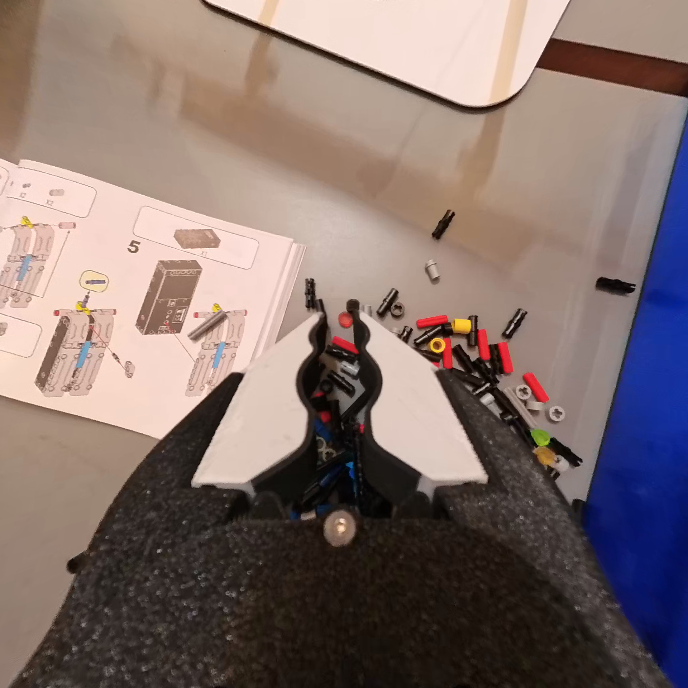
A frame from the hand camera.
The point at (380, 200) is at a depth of 166 mm.
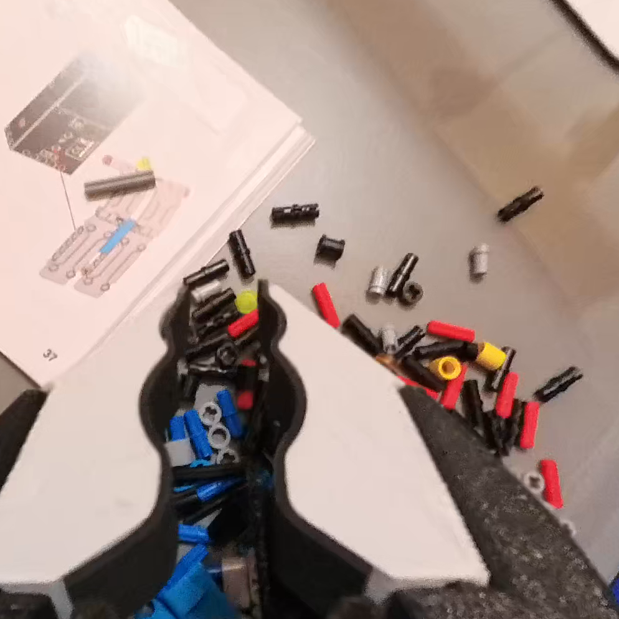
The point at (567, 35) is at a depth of 219 mm.
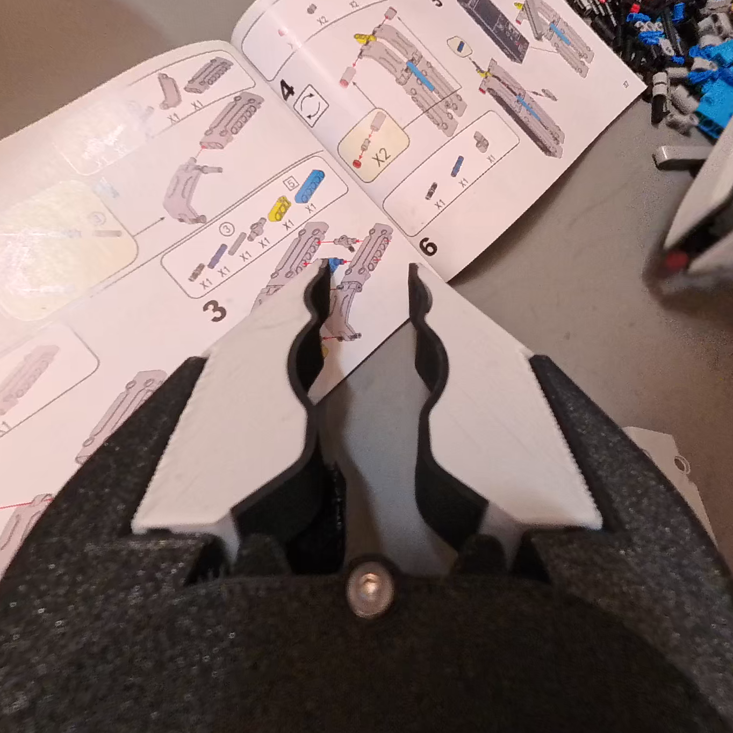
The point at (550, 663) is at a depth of 50 mm.
